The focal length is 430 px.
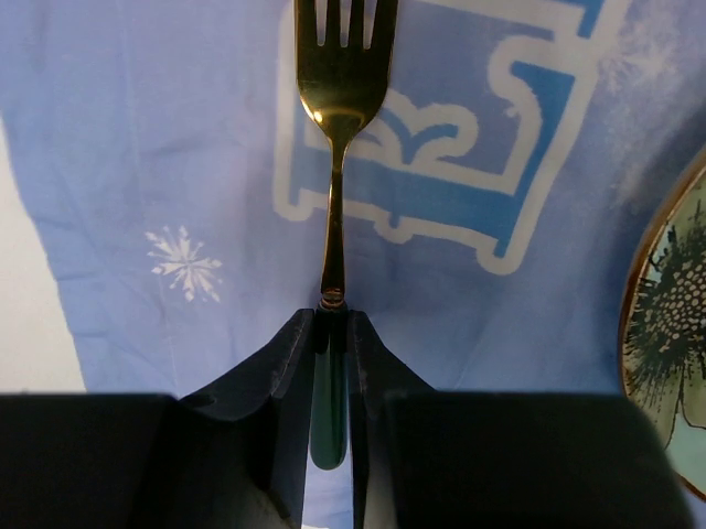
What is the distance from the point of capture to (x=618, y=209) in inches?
4.60

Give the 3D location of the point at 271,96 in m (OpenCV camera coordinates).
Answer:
(-0.022, -0.050, 0.122)

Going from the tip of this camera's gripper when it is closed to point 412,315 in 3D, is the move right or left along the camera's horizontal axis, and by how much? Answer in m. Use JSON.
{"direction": "right", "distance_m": 0.028}

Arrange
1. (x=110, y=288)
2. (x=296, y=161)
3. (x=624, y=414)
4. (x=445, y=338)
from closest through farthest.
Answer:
(x=624, y=414)
(x=296, y=161)
(x=445, y=338)
(x=110, y=288)

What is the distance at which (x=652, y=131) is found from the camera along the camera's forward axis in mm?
105

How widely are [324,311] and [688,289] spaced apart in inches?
4.14

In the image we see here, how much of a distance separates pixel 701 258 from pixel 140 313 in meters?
0.197

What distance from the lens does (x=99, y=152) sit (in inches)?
5.74

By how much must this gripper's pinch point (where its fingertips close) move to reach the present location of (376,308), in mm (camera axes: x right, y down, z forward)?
(16, -4, 4)

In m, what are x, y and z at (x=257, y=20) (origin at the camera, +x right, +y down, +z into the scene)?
(-0.024, -0.066, 0.112)

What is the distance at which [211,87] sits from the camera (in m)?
0.125

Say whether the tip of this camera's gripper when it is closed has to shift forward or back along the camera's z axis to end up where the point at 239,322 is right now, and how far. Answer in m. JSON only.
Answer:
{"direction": "forward", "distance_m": 0.024}

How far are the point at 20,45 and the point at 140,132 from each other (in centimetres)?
4.3

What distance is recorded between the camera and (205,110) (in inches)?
5.08

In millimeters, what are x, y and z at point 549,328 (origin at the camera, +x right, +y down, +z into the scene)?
(67, 19, 142)

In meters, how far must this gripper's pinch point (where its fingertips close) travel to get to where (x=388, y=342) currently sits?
0.025

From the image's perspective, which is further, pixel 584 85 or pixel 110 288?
pixel 110 288

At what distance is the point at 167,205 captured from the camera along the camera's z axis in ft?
0.496

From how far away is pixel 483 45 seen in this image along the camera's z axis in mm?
104

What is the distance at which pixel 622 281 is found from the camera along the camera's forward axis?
12.7 cm

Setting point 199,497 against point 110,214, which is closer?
point 199,497

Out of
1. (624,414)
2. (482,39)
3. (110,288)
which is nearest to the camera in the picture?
(624,414)

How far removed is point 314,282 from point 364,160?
4.9 centimetres

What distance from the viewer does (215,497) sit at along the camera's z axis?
51 millimetres

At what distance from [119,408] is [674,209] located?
116 mm

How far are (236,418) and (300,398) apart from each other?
0.054 metres

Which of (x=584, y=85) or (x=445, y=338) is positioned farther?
(x=445, y=338)
